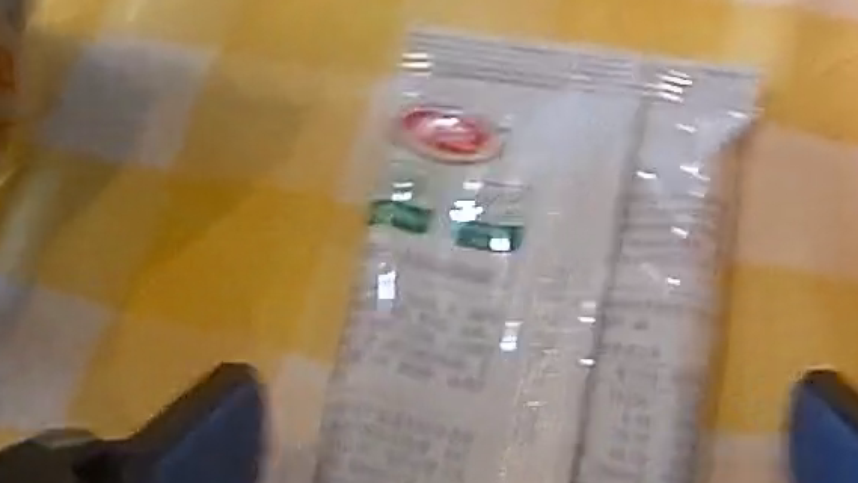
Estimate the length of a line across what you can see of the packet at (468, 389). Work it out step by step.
Physical span ≈ 5.6 cm
Edges: (337, 367), (694, 429)
Span in the image = sqrt((694 - 337)^2 + (429 - 367)^2) = 362 px
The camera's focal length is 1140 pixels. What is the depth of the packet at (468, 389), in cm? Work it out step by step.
Distance from the camera = focal length * physical span / span in the image = 1140 * 5.6 / 362 = 17.6 cm
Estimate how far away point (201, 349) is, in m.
0.178
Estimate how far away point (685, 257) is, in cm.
17.9
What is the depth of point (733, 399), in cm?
16.9
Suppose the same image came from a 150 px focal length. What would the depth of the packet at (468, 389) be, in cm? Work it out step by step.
Distance from the camera = focal length * physical span / span in the image = 150 * 5.6 / 362 = 2.3 cm
